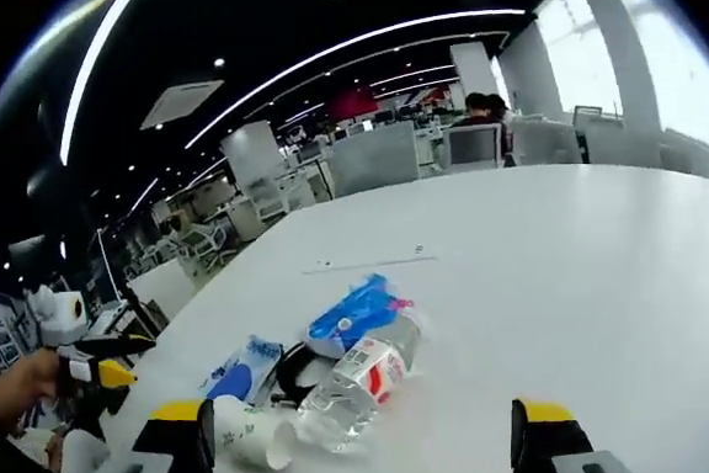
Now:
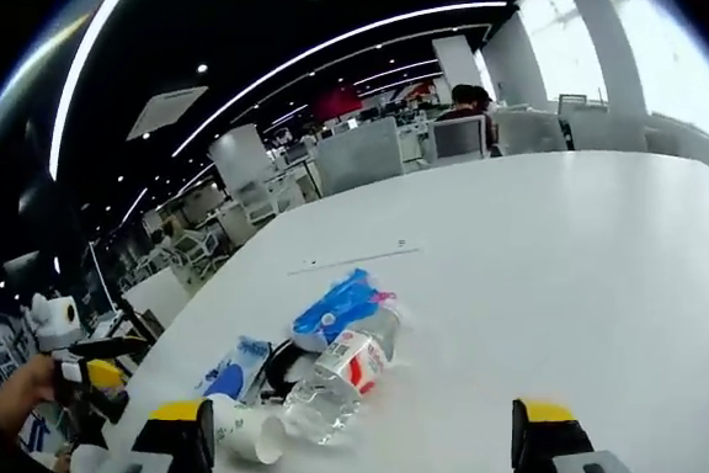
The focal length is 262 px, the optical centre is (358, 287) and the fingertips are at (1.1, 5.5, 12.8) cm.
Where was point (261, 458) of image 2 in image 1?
[271, 464]
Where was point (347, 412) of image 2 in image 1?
[363, 420]
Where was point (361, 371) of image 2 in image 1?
[380, 380]
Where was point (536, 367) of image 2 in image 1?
[548, 378]
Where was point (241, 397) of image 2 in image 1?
[250, 399]
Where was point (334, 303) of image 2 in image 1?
[351, 308]
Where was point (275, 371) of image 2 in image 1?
[286, 373]
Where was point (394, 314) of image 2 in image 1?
[413, 323]
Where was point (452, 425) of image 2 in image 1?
[468, 436]
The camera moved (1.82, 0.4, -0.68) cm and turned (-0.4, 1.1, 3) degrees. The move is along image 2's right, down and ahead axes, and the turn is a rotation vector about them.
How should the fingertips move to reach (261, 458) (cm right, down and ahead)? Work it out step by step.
Same point in image 1: (271, 464)
Lens distortion: too large to triangulate
Depth ~ 20.2 cm
Right of the camera ~ -9.5 cm
Down from the camera ~ 16.7 cm
Offset = (right, down, depth) - fingertips = (-9.5, 16.7, 20.2) - (1.1, 5.5, 12.8) = (-10.6, 11.2, 7.4) cm
Between the fingers? no
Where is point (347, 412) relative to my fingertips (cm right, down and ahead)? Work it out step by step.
Same point in image 1: (363, 420)
Lens distortion: too large to triangulate
Depth ~ 24.1 cm
Right of the camera ~ -1.1 cm
Down from the camera ~ 12.5 cm
Offset = (right, down, depth) - fingertips = (-1.1, 12.5, 24.1) - (1.1, 5.5, 12.8) = (-2.2, 7.0, 11.3) cm
Between the fingers? no
